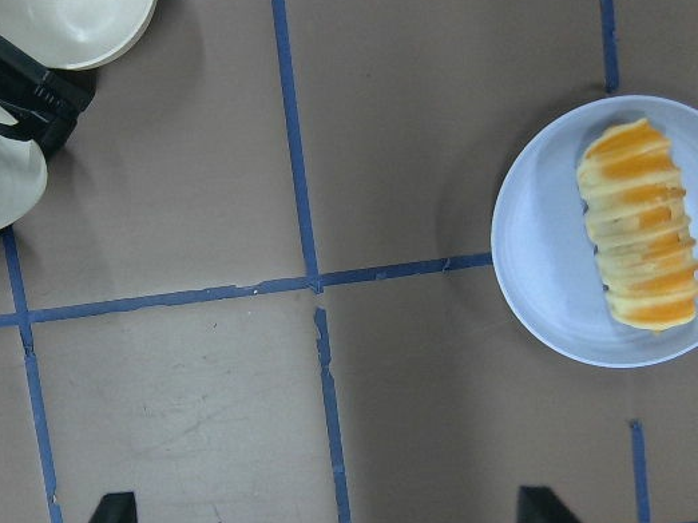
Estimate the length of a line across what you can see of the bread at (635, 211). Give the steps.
Actual size ≈ 14.9 cm
Endpoints: (619, 124), (658, 329)
Size in pixels = √((658 − 619)² + (329 − 124)²) = 209 px
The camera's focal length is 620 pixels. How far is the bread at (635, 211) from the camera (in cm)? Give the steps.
Distance from the camera = focal length × actual size / size in pixels = 620 × 14.9 / 209 = 44.2 cm
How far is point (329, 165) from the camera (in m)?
0.482
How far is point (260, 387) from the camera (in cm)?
50.1
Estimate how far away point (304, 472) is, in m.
0.507
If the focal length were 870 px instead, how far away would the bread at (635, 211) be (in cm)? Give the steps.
Distance from the camera = focal length × actual size / size in pixels = 870 × 14.9 / 209 = 62.0 cm
